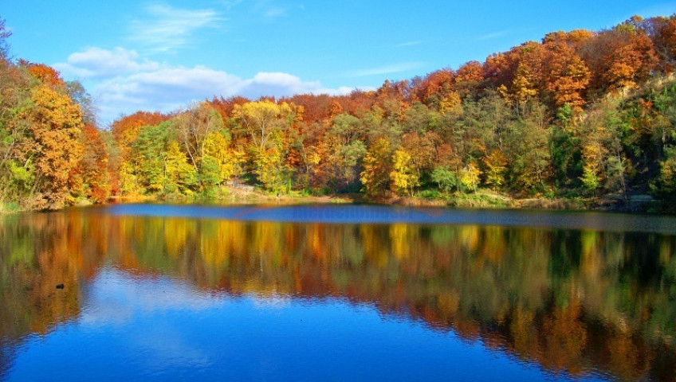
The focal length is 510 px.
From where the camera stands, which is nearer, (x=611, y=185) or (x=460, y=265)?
(x=460, y=265)

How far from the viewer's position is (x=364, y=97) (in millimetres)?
75000

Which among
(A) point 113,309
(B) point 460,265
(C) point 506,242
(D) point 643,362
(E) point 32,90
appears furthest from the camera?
(E) point 32,90

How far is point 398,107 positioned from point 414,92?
8.98 m

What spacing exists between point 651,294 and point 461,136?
38.2 m

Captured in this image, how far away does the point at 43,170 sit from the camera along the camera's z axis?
111 ft

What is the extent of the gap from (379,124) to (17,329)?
162 ft

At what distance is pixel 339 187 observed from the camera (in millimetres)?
56969

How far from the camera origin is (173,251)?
753 inches

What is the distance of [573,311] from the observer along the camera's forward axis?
39.0 ft

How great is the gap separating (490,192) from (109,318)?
40.8 meters

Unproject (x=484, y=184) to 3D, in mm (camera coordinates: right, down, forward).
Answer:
(13911, -644, 48562)

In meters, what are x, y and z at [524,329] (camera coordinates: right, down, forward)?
(3.86, 2.85, 10.53)

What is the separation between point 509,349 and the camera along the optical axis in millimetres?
9367

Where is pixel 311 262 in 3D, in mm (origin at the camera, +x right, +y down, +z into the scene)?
(-909, 2430, 17391)

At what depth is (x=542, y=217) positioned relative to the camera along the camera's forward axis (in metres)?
33.2

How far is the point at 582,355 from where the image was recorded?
908 cm

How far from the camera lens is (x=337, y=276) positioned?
50.3ft

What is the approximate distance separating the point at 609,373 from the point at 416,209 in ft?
109

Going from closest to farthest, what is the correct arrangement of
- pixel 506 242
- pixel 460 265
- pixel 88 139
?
pixel 460 265 < pixel 506 242 < pixel 88 139

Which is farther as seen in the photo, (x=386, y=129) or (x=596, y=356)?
(x=386, y=129)

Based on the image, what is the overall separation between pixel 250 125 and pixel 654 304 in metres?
55.3

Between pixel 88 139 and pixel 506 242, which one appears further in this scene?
pixel 88 139
